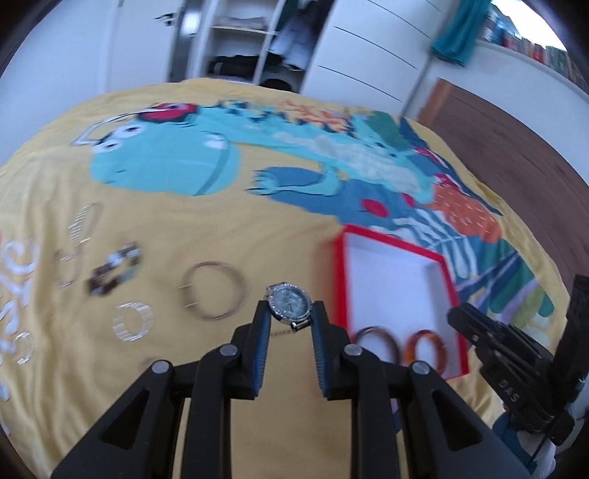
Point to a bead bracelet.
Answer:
(113,268)

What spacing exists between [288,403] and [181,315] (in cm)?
13.7

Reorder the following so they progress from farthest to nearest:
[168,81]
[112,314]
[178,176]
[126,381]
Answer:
[168,81] > [178,176] > [112,314] > [126,381]

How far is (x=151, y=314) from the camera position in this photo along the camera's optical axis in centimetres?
19.3

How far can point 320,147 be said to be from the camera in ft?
1.755

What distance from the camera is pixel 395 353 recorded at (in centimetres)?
23.9

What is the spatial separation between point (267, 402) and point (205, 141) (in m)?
0.475

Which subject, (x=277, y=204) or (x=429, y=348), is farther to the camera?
(x=277, y=204)

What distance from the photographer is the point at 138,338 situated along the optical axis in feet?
0.568

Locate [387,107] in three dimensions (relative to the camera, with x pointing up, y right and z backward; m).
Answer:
(0.981, 0.671, -1.252)

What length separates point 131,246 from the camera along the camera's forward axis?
0.226 meters

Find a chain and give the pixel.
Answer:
(79, 235)

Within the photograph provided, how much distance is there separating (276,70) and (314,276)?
1.493 metres

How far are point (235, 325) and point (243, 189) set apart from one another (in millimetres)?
217

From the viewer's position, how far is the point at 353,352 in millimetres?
73

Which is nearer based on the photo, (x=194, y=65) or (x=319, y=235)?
(x=319, y=235)

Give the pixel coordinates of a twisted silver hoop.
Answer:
(133, 321)

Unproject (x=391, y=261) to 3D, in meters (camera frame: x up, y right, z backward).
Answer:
(-0.021, 0.158, -0.336)

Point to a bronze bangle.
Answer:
[213, 290]

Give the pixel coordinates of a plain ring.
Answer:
(20, 348)

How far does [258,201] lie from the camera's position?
1.111 feet

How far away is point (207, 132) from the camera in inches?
17.67

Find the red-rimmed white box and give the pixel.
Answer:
(390, 272)
